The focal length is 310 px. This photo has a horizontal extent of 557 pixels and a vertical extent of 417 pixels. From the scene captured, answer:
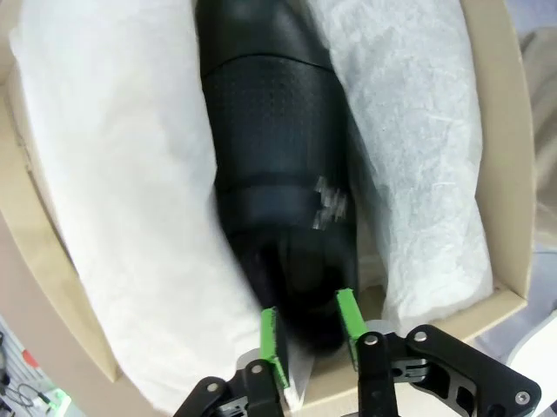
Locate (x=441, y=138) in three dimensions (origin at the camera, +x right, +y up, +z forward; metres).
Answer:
(0.095, 0.053, 0.170)

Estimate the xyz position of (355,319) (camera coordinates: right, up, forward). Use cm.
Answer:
(2.7, -3.6, 11.6)

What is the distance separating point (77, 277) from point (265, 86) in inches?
10.55

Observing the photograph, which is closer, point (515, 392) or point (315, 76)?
point (515, 392)

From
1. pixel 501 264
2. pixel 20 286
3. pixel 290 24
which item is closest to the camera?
pixel 290 24

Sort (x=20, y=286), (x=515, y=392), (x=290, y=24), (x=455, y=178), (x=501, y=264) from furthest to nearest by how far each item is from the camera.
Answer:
(x=20, y=286), (x=501, y=264), (x=455, y=178), (x=290, y=24), (x=515, y=392)

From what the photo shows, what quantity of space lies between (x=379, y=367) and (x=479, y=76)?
8.09 inches

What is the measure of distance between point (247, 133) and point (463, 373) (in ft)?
0.457

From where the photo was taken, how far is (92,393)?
0.365 m

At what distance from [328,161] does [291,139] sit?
23 mm

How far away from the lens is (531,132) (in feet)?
0.518

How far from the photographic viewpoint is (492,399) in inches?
2.51

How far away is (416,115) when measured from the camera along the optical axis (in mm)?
165

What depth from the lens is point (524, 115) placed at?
158mm

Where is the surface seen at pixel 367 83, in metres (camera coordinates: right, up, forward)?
(0.047, 0.080, 0.161)

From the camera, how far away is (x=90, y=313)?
0.931ft

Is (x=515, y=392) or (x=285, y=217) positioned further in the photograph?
(x=285, y=217)

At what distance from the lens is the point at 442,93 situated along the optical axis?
0.161 m

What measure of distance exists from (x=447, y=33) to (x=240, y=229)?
0.567 ft

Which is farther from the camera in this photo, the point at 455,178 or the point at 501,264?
the point at 501,264

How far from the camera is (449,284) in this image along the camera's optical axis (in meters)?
0.207

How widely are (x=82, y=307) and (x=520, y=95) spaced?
420 millimetres

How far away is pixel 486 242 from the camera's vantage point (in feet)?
0.787
